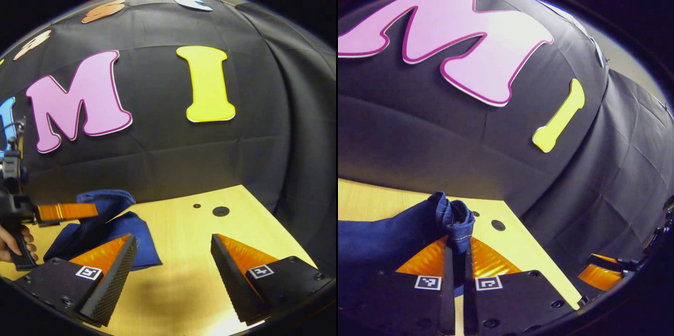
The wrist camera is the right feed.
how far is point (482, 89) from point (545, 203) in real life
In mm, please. 709 mm.
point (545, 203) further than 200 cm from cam No.
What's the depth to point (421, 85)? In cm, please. 16.6 cm.
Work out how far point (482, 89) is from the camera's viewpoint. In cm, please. 22.8 cm.
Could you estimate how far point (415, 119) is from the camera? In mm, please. 202 mm.
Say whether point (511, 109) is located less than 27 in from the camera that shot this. Yes.
